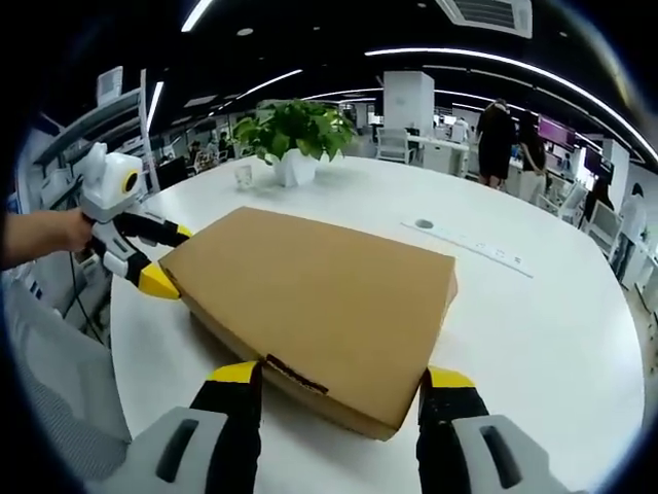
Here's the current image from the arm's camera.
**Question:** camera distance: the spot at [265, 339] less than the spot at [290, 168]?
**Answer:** yes

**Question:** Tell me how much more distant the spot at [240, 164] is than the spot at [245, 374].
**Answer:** Approximately 1226 millimeters.

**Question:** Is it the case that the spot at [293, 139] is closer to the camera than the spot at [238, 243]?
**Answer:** no

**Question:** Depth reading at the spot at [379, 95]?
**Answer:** It's 4602 millimeters away.

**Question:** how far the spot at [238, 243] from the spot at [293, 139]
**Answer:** Straight line: 480 millimeters.

